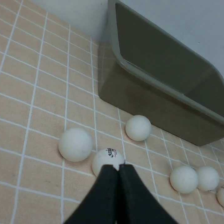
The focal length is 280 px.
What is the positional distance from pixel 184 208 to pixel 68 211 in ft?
0.654

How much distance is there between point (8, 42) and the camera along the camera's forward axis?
1.357ft

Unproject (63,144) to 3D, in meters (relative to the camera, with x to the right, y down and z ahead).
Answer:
(-0.055, 0.037, 0.318)

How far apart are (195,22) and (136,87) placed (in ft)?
0.832

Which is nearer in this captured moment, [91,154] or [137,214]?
[137,214]

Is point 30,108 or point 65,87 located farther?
point 65,87

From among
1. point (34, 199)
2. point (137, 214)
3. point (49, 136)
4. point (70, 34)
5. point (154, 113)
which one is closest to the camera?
point (137, 214)

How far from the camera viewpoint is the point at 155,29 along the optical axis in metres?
0.570

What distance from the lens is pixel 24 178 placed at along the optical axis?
28.8 centimetres

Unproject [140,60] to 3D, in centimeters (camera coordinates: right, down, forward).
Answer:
(6.2, -11.3, 61.1)

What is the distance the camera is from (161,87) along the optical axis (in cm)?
40.3

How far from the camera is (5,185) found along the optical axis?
10.68 inches

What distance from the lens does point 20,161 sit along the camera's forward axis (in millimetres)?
297

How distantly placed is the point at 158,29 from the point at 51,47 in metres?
0.226

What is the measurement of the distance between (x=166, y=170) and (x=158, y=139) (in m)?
0.064

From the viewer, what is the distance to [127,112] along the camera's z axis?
0.479m

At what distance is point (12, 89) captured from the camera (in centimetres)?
35.7
